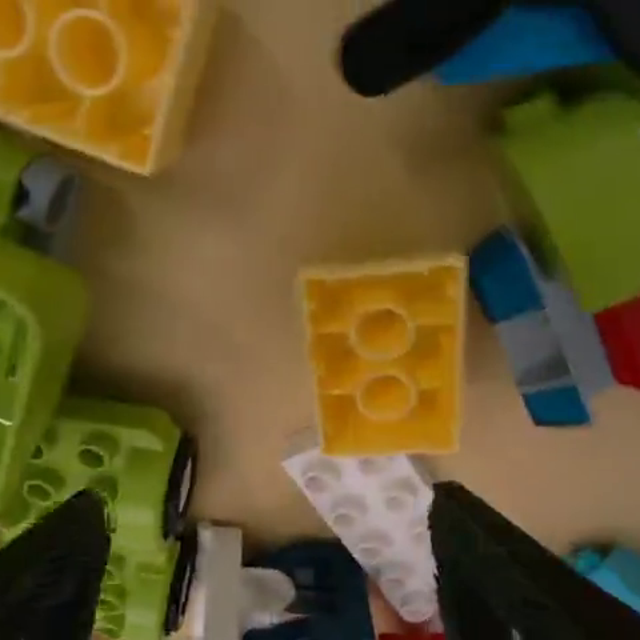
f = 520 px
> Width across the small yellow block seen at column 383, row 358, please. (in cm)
3.3 centimetres
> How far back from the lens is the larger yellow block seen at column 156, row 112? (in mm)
98 millimetres
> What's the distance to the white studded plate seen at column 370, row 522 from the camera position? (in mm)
157 millimetres
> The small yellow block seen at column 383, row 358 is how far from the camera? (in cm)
11.7 centimetres
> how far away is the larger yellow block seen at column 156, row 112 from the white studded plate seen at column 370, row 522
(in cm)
12.7 centimetres
